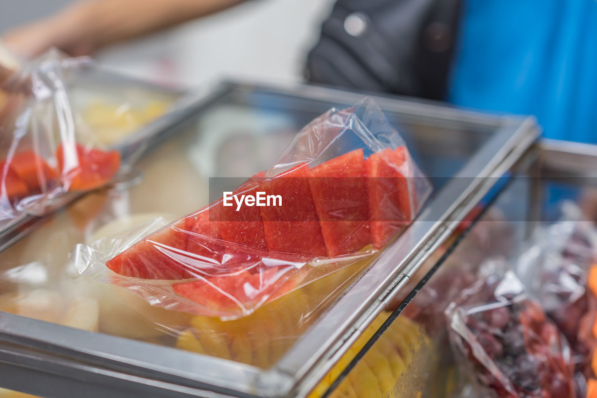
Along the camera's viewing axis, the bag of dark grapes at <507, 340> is 552 mm out.
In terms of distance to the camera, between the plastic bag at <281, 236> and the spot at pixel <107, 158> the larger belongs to the spot at pixel <107, 158>.
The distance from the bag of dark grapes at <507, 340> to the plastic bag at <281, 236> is 189 mm.
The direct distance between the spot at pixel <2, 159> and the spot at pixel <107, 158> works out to 81 mm.
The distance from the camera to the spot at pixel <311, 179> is 493 mm.
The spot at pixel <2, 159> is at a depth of 610 mm.
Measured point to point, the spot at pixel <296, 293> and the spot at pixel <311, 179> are 72 mm apart.
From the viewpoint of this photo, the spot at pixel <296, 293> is 479 mm away.
